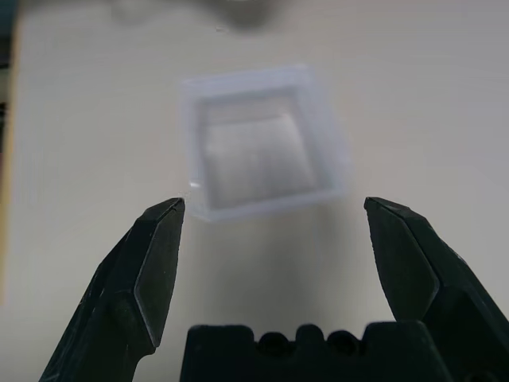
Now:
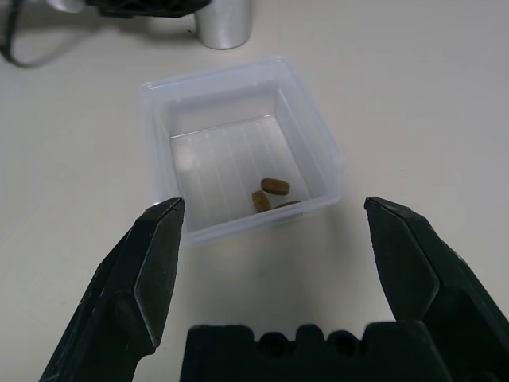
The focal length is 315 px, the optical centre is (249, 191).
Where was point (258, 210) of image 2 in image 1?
[271, 196]
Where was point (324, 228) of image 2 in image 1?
[326, 216]
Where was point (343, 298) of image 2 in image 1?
[337, 273]
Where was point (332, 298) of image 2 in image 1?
[328, 272]
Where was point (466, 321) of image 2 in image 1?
on the gripper
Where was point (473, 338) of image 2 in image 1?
on the gripper
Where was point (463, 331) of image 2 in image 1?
on the gripper
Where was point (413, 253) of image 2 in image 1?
on the gripper
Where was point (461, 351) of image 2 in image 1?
on the gripper
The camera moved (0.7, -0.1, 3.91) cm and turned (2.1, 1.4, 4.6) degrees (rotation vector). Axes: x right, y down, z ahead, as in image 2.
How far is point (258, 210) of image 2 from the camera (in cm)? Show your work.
Same point in image 1: (271, 196)
Lens distortion: small
Corrected for the turn = (271, 196) rotated by (-2.1, -1.4, -4.6) degrees = (264, 206)
Parallax in x = 264 − 258 = 6 px, too small to triangulate
Depth by eye ≈ 20.9 cm
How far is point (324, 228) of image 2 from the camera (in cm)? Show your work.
Same point in image 1: (326, 216)
Lens distortion: small
Corrected for the turn = (326, 216) rotated by (-2.1, -1.4, -4.6) degrees = (320, 222)
Parallax in y = 222 − 228 = -6 px, too small to triangulate
Depth by eye ≈ 21.0 cm
